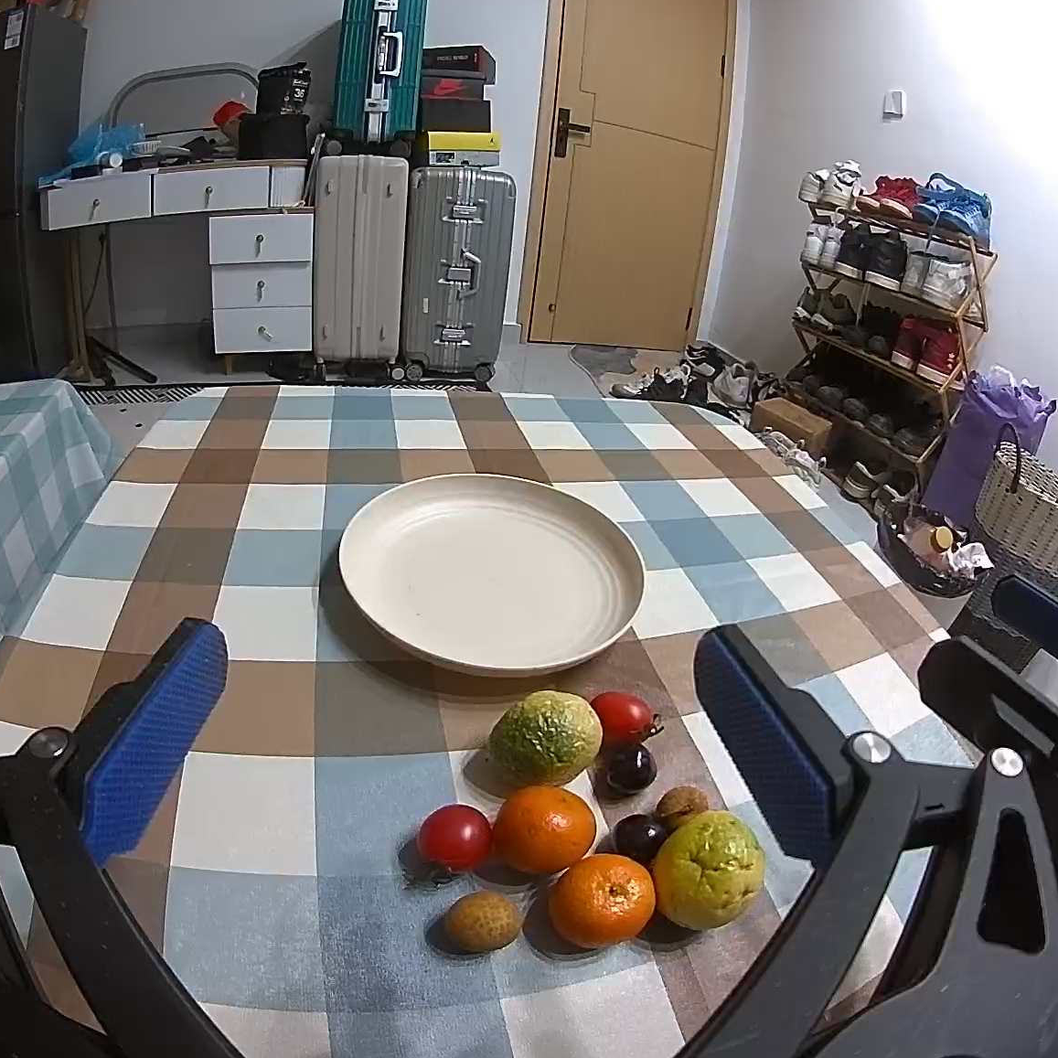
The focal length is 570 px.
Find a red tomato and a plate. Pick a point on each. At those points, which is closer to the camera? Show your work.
Red tomato: pixel (455, 835), depth ≈ 18.8 cm
Plate: pixel (491, 575), depth ≈ 37.4 cm
Compare the depths: 18.8 < 37.4
Answer: red tomato
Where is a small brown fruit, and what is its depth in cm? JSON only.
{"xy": [481, 922], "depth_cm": 15.5}
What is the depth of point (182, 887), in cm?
16.5
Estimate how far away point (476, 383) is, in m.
1.983
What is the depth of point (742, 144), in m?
2.173
